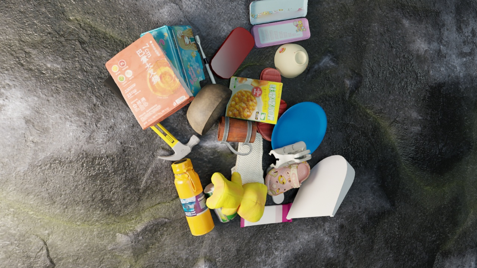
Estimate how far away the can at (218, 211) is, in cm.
109.7
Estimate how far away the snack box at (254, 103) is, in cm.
109.2
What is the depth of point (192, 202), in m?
1.017
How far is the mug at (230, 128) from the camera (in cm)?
107.6
